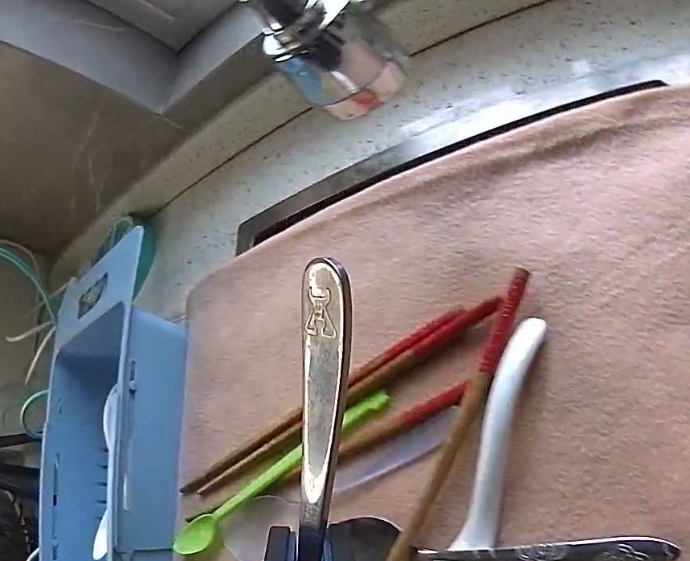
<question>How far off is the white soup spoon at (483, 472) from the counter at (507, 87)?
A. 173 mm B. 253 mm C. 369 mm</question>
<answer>B. 253 mm</answer>
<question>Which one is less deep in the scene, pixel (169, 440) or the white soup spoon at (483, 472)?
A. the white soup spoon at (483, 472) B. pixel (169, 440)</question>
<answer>A. the white soup spoon at (483, 472)</answer>
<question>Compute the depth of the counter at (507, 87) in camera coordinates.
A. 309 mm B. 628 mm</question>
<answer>A. 309 mm</answer>
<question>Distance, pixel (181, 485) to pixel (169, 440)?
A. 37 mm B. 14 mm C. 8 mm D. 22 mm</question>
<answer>A. 37 mm</answer>
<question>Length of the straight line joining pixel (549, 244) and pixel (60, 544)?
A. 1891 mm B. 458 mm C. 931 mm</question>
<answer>B. 458 mm</answer>
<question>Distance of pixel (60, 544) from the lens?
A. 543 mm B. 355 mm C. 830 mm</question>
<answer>B. 355 mm</answer>
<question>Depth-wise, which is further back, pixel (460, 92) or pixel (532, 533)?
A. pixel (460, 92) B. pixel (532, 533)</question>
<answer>A. pixel (460, 92)</answer>
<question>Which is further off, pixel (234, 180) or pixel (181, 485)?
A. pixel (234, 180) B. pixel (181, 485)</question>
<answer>A. pixel (234, 180)</answer>
